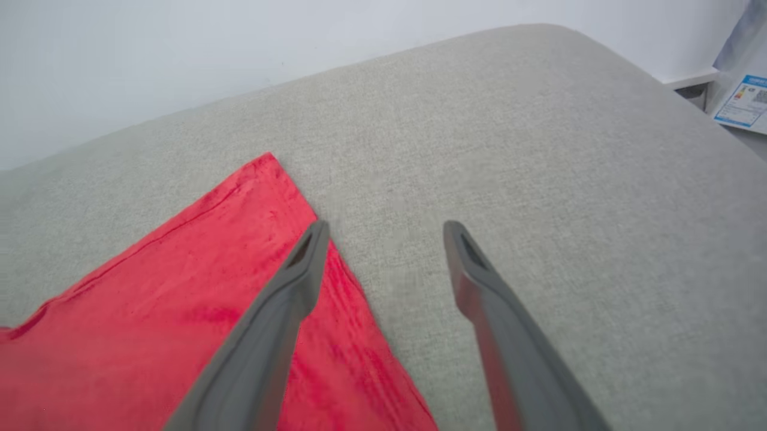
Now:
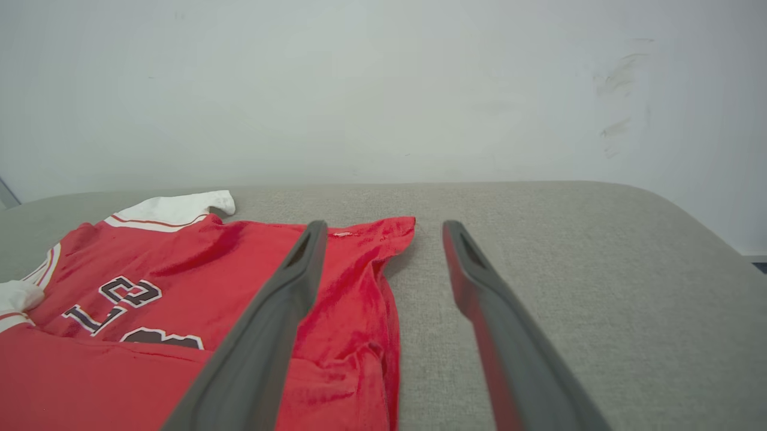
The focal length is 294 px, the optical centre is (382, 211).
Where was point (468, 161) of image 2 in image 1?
[382, 38]
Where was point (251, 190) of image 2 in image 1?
[152, 121]
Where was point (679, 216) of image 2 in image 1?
[575, 40]
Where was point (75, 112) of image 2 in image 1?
out of view
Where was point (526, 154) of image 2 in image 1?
[439, 16]
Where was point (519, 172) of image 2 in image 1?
[437, 39]
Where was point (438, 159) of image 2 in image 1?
[350, 43]
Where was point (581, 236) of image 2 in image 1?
[473, 79]
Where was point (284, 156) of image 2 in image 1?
[187, 80]
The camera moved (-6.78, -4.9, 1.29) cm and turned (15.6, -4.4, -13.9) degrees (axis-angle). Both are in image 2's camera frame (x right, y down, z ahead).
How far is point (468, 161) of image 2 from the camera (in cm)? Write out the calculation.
Same point in image 1: (382, 38)
Lens distortion: small
Without the rotation = (382, 38) rotated by (-15.6, 4.4, 13.9) degrees = (432, 138)
Parallax in x = 432 - 468 = -36 px
Pixels from centre = 432 - 382 = 50 px
Depth = (focal length · move right - pixels from centre · move ahead) / parallax = (294 · (-6.78) - 50 · 1.29) / (-36) = (-1993.32 - 64.5) / (-36) = -2057.82 / (-36) = 57.2 cm
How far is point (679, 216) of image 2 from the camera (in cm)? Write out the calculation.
Same point in image 1: (575, 40)
Lens distortion: too large to triangulate
Estimated depth ≈ 32.1 cm
